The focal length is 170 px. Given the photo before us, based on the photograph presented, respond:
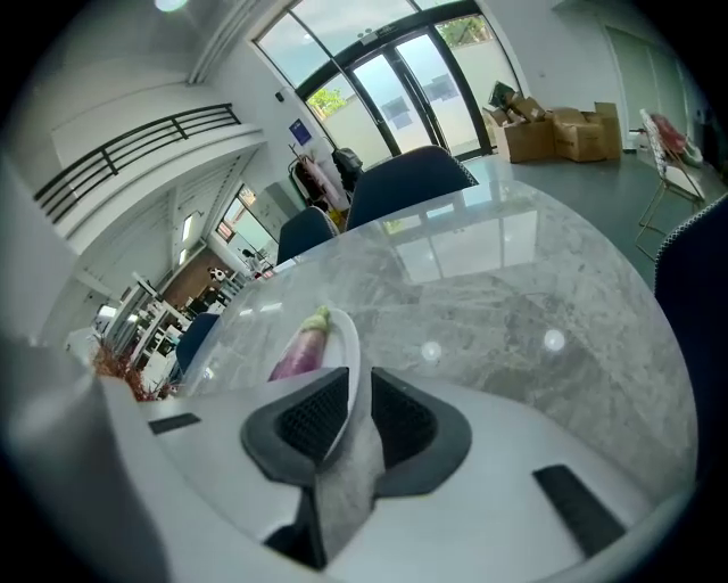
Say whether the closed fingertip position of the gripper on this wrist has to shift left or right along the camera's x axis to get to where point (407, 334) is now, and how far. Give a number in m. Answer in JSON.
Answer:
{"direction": "right", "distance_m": 0.049}

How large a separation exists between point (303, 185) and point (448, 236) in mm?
3273

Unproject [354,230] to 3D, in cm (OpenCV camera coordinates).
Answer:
(-2.1, -14.2, 41.9)

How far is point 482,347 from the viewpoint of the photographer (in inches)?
4.31

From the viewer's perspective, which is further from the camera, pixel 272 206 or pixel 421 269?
pixel 272 206

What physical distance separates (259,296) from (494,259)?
579 mm

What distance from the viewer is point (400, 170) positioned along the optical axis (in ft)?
1.339

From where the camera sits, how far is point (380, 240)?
1.011ft

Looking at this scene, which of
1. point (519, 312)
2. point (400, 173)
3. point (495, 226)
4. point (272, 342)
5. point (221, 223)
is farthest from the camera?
point (221, 223)

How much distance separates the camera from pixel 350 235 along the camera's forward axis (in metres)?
0.412

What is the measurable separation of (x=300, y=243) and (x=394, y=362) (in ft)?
2.100

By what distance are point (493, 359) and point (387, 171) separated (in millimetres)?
505

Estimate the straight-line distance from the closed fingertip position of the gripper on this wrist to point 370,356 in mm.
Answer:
56

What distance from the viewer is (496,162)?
1.929 m

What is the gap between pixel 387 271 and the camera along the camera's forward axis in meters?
0.235

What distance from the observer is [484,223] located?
19.3 centimetres

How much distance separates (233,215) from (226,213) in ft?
1.080

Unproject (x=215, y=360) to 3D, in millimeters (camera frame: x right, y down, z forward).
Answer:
(-415, 207, 377)

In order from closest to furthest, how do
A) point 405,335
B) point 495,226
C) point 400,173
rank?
point 405,335 → point 495,226 → point 400,173

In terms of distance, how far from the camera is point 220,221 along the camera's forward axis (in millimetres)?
4577

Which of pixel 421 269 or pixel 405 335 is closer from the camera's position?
pixel 405 335

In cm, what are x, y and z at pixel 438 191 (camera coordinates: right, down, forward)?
(18.2, -22.9, 36.3)

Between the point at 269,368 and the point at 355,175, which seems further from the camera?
the point at 355,175

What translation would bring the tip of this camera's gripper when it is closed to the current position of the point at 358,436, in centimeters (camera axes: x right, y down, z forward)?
(0.4, 6.5, 0.4)

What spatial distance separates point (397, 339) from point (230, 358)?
40.5 cm

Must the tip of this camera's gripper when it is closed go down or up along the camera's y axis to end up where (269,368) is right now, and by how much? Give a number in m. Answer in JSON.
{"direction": "down", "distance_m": 0.071}

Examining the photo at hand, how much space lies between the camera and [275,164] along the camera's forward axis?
3013 millimetres
